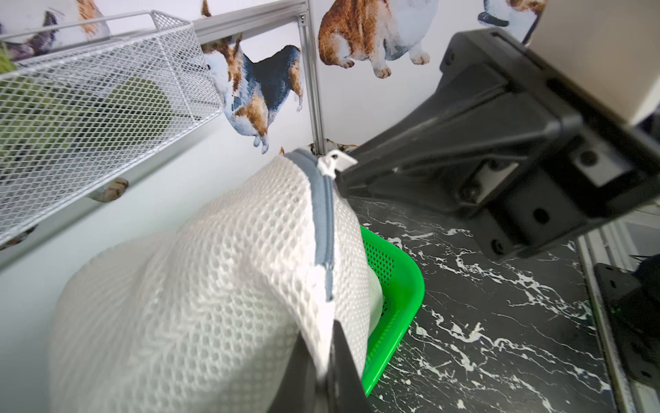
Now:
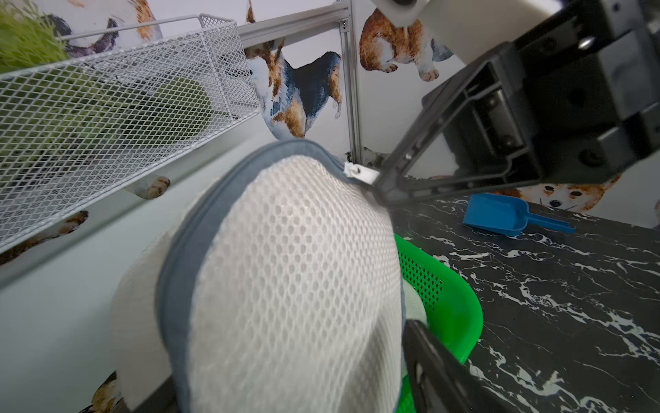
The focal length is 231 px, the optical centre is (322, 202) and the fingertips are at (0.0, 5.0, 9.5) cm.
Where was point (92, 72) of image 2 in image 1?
[44, 82]
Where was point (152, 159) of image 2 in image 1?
[113, 165]
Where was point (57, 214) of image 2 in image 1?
[15, 228]
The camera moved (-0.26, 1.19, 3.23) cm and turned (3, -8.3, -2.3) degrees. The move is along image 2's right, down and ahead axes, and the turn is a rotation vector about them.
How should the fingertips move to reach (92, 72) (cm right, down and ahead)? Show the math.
Same point in image 1: (44, 82)
Lens distortion: small
Without the rotation = (44, 82) rotated by (-3, 8.3, 2.3) degrees = (123, 103)
Shift in x = 123 - 92 = 31 px
Pixels from centre = 123 - 322 = -199 px
Depth = (focal length * move right - pixels from centre * move ahead) / shift = (231 * (-0.26) - (-199) * 3.23) / 31 = (-60.06 - (-642.77)) / 31 = 582.71 / 31 = 18.8 cm
Right of the camera ~ -18.8 cm
Down from the camera ~ -9.9 cm
Offset = (right, down, depth) - fingertips = (-18.8, -9.9, 18.8) - (0.0, 5.0, 9.5) = (-18.8, -14.9, 9.3) cm
Would the fingertips close on that exact spot? no
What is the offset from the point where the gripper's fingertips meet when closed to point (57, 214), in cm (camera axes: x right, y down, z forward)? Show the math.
Same point in image 1: (15, 228)
Lens distortion: small
Without the rotation = (15, 228) rotated by (-3, 8.3, 2.3) degrees = (91, 225)
Shift in x = 91 - 57 = 34 px
Pixels from centre = 91 - 322 = -231 px
Depth = (focal length * move right - pixels from centre * move ahead) / shift = (231 * (-0.26) - (-231) * 3.23) / 34 = (-60.06 - (-746.13)) / 34 = 686.07 / 34 = 20.2 cm
Right of the camera = (x - centre x) * depth / focal length = (57 - 322) * 20.2 / 231 = -23.2 cm
Down from the camera = (y - centre y) * depth / focal length = (214 - 202) * 20.2 / 231 = 1.0 cm
Offset = (right, down, depth) - fingertips = (-23.2, 1.0, 20.2) - (0.0, 5.0, 9.5) = (-23.2, -4.0, 10.7) cm
Would the fingertips close on that exact spot? no
